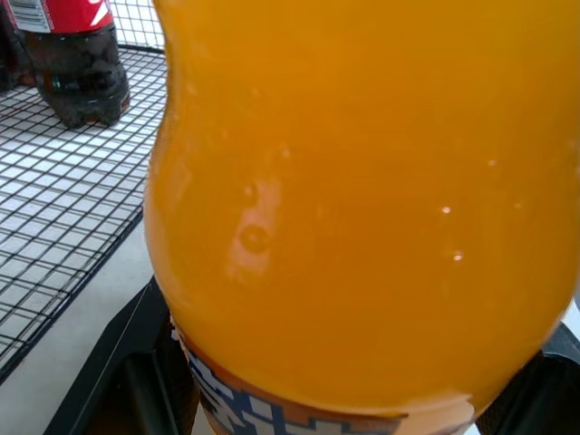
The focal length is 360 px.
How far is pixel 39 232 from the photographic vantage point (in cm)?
18.2

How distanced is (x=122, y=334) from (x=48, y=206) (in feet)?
0.564

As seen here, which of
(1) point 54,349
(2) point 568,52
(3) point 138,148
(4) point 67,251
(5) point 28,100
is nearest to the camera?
(2) point 568,52

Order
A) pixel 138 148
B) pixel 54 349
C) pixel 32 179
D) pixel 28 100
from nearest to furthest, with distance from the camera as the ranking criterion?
pixel 54 349, pixel 32 179, pixel 138 148, pixel 28 100

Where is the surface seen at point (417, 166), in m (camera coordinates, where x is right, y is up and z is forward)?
(0.018, 0.007, 0.050)

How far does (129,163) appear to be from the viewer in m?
0.232

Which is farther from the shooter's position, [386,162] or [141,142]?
[141,142]

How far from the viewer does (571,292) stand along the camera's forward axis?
2.38 inches

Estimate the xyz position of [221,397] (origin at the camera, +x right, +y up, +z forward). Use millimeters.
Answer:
(-12, -31, 61)

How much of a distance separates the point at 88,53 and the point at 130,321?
0.749 ft

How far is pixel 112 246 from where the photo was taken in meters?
0.179

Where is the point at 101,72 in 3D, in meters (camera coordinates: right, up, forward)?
(-0.127, 0.100, 0.239)

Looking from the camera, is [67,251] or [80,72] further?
[80,72]

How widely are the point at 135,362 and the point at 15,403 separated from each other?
3.91 inches

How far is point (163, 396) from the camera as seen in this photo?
66mm

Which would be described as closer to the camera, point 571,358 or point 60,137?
point 571,358

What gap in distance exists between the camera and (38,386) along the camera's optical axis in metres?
0.127

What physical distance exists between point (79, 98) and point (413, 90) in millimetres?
258

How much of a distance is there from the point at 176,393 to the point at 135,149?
0.212 meters

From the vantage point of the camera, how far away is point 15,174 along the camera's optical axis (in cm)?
21.6

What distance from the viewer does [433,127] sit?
0.162 feet

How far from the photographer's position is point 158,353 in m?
0.063

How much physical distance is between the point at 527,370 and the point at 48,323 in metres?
0.165
